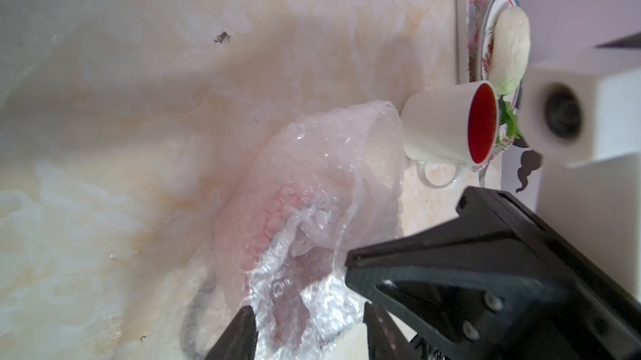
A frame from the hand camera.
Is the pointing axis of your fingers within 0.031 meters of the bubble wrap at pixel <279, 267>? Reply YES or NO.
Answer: YES.
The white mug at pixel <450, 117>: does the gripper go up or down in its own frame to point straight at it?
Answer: Up.
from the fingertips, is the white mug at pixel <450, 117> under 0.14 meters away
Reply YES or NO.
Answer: NO.
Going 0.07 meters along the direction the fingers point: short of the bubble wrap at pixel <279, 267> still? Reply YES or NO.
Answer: NO.
